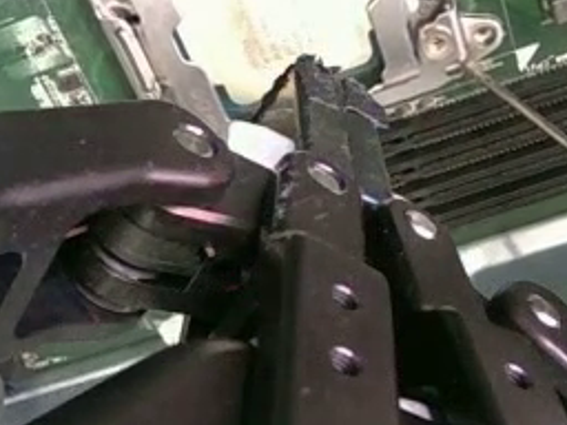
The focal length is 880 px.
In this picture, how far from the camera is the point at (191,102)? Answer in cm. It's roughly 22.4 cm from the lens.
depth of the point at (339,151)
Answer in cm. Roughly 13.5 cm from the viewpoint.
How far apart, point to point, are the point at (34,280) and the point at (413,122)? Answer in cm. Approximately 15.6 cm.
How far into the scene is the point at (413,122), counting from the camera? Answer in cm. The depth is 23.6 cm.
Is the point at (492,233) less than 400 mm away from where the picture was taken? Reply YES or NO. YES
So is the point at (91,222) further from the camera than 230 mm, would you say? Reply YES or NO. NO
